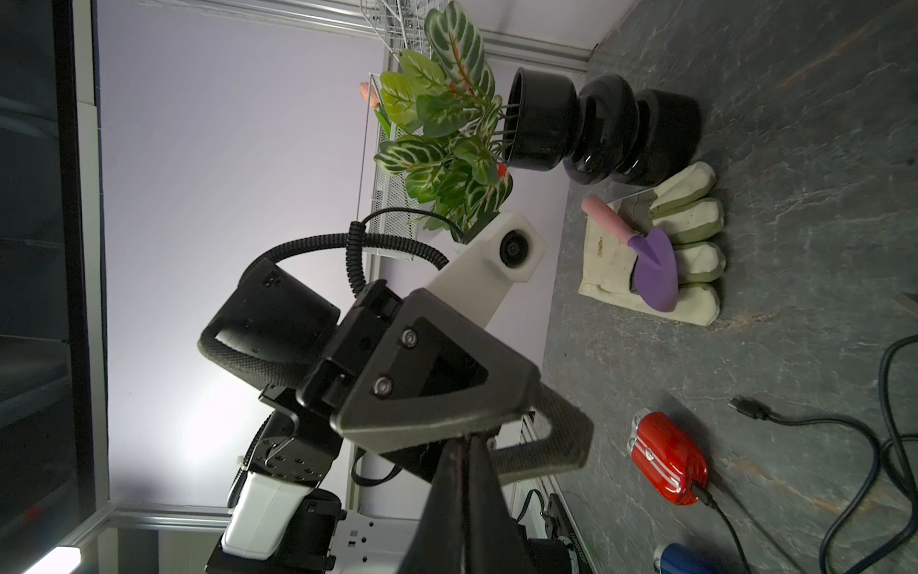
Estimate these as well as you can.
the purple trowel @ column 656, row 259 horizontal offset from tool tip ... right: 20.3 centimeters
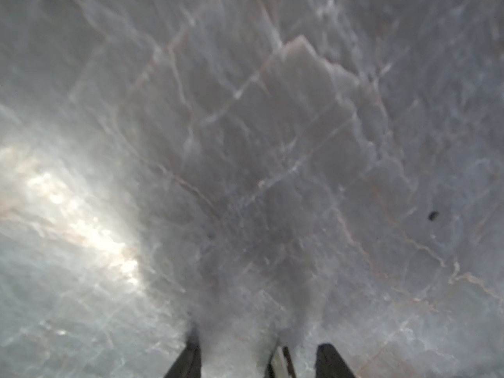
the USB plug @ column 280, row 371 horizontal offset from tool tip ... right: 1.0 centimeters
